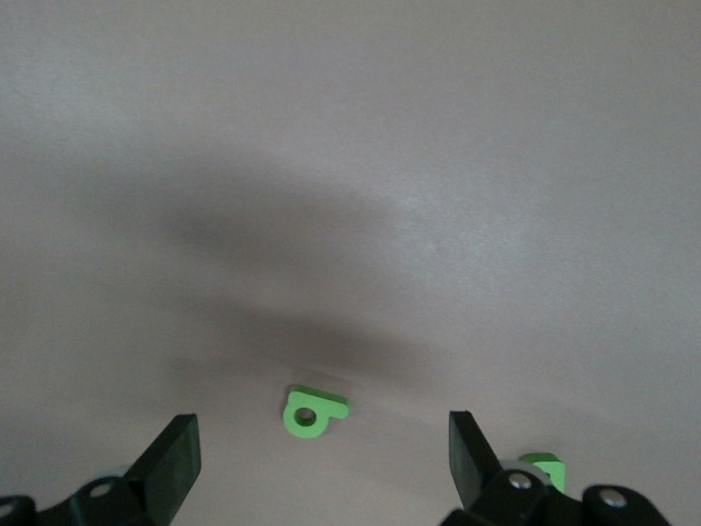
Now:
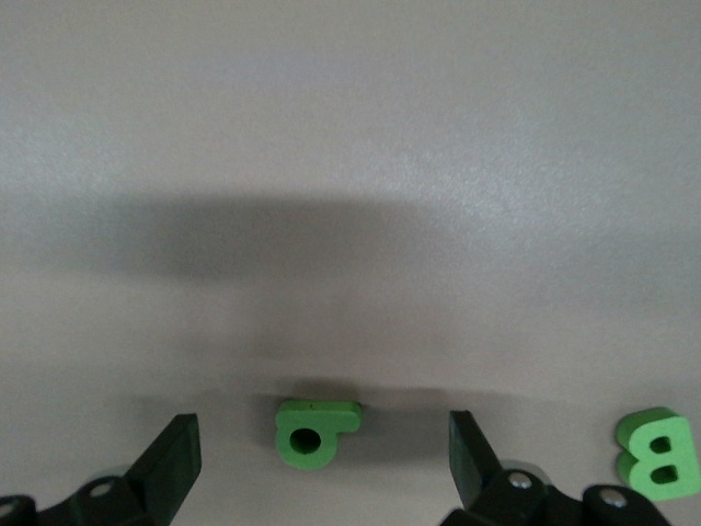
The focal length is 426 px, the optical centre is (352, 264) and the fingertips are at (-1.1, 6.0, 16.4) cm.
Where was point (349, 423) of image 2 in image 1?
[340, 411]
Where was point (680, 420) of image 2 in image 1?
[560, 464]
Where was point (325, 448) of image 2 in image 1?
[318, 426]
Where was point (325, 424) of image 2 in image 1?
[320, 407]
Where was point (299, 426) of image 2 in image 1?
[302, 406]
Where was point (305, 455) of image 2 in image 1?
[301, 426]
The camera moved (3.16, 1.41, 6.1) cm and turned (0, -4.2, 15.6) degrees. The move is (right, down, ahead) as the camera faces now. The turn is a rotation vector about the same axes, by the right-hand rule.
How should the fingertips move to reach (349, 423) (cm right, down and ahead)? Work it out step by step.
Match in image 1: (340, 411)
Lens distortion: small
With the camera's turn undone = (340, 411) rotated by (0, 4.2, -15.6) degrees = (411, 405)
Parallax in x = 411 - 349 = 62 px
Pixels from centre = 411 - 352 = 59 px
Depth = (focal length × move right - pixels from centre × move ahead) / parallax = (426 × 3.16 - 59 × 6.1) / 62 = (1346.16 - 359.9) / 62 = 986.26 / 62 = 15.9 cm
Right of the camera = (x - centre x) × depth / focal length = (349 - 352) × 15.9 / 426 = -0.1 cm
Down from the camera = (y - centre y) × depth / focal length = (423 - 264) × 15.9 / 426 = 5.9 cm
From the fingertips = (right, down, depth) - fingertips = (-0.1, 5.9, 15.9) - (-1.1, 6.0, 16.4) = (1.0, -0.1, -0.5) cm
Between the fingers? yes
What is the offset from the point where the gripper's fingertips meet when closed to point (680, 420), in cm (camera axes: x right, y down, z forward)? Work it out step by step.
Match in image 1: (560, 464)
Lens distortion: small
With the camera's turn undone = (560, 464) rotated by (0, 4.2, -15.6) degrees = (649, 402)
Parallax in x = 649 - 680 = -31 px
Pixels from centre = 649 - 352 = 297 px
Depth = (focal length × move right - pixels from centre × move ahead) / parallax = (426 × 3.16 - 297 × 6.1) / (-31) = (1346.16 - 1811.7) / (-31) = -465.54 / (-31) = 15.0 cm
Right of the camera ≈ 11.8 cm
Down from the camera ≈ 5.6 cm
From the fingertips = (right, down, depth) - fingertips = (11.8, 5.6, 15.0) - (-1.1, 6.0, 16.4) = (12.9, -0.4, -1.4) cm
Between the fingers? no
